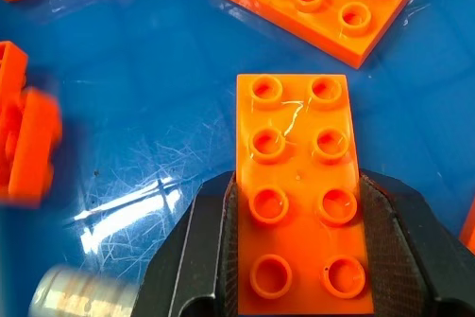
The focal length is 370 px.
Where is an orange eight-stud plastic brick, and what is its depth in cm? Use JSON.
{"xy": [298, 190], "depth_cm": 9.2}
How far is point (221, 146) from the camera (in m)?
0.116
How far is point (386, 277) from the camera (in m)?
0.072
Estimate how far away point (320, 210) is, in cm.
8.7
